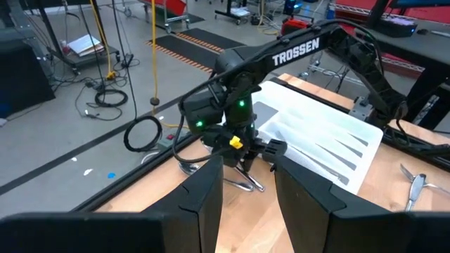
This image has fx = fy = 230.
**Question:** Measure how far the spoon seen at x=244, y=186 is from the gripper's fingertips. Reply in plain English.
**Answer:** From the end effector fingertips to the spoon seen at x=244, y=186 it is 41.9cm.

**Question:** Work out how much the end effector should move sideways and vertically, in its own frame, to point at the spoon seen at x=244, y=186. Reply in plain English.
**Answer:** The in-plane displacement from the gripper axis to the spoon seen at x=244, y=186 amounts to 2.8cm to the right and 24.2cm down.

